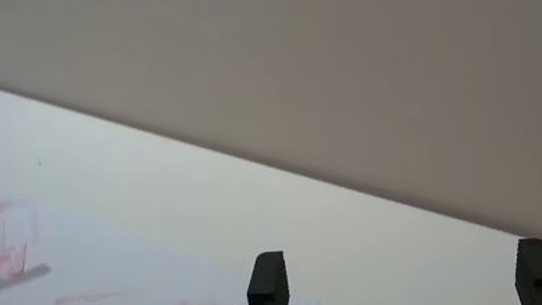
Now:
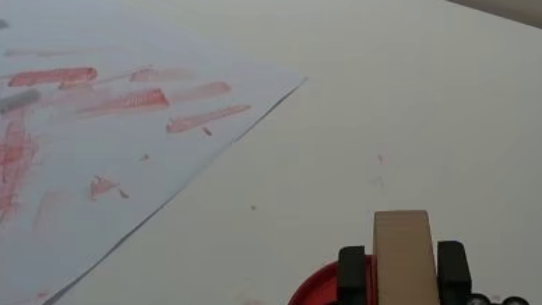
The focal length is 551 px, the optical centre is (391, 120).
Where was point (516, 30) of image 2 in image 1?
[483, 234]
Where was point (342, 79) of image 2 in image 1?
[350, 300]
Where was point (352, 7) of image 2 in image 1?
[347, 224]
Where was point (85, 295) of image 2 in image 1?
out of view
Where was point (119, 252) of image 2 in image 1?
out of view
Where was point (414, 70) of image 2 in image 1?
[407, 285]
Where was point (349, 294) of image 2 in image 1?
out of view
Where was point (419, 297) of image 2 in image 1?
out of view
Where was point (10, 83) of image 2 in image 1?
out of view
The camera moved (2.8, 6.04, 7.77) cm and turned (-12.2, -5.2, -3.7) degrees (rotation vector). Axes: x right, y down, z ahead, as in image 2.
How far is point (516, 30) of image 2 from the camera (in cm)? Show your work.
Same point in image 1: (483, 234)
Lens distortion: small
Corrected for the turn = (483, 234) rotated by (12.2, 5.2, 3.7) degrees = (529, 123)
Parallax in y = 123 - 30 = 93 px
Pixels from centre = 123 - 120 = 3 px
Depth = (focal length × move down - pixels from centre × move ahead) / parallax = (551 × 6.04 - 3 × 7.77) / 93 = (3328.04 - 23.31) / 93 = 3304.73 / 93 = 35.5 cm
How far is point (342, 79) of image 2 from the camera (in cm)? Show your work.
Same point in image 1: (350, 300)
Lens distortion: small
Corrected for the turn = (350, 300) rotated by (12.2, 5.2, 3.7) degrees = (394, 175)
Parallax in y = 175 - 79 = 96 px
Pixels from centre = 175 - 120 = 55 px
Depth = (focal length × move down - pixels from centre × move ahead) / parallax = (551 × 6.04 - 55 × 7.77) / 96 = (3328.04 - 427.35) / 96 = 2900.69 / 96 = 30.2 cm
